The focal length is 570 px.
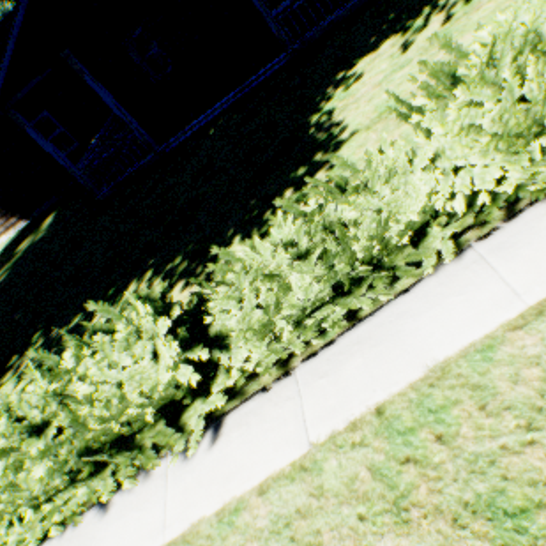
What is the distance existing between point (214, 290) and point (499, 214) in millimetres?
3096

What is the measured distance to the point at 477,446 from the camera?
385cm

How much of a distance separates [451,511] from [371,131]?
675 centimetres

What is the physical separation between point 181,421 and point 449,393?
3.24m

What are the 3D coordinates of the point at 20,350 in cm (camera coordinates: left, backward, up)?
(552, -1319, -180)

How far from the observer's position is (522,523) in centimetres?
327

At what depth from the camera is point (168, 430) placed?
6118mm

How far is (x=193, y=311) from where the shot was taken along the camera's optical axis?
258 inches

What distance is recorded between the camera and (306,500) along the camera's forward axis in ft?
14.9

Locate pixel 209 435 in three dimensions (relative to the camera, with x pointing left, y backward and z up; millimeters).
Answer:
(661, -6107, -1779)

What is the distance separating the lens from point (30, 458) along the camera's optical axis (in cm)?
587

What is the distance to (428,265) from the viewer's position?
5.47 meters

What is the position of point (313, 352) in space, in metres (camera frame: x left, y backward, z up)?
(-0.45, -5.92, -0.86)

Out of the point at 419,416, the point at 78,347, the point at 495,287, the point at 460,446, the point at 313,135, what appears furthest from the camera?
the point at 313,135

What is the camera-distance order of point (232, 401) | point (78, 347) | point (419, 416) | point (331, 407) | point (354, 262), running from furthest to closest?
1. point (78, 347)
2. point (232, 401)
3. point (354, 262)
4. point (331, 407)
5. point (419, 416)

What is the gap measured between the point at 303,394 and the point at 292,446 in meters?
0.58

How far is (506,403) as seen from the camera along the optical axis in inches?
155

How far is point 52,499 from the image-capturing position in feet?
22.2

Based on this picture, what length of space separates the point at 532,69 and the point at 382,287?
2.44 meters

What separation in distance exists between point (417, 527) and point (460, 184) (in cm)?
316

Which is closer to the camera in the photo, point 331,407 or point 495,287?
point 495,287

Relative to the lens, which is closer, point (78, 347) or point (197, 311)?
point (197, 311)

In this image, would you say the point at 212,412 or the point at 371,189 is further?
the point at 212,412
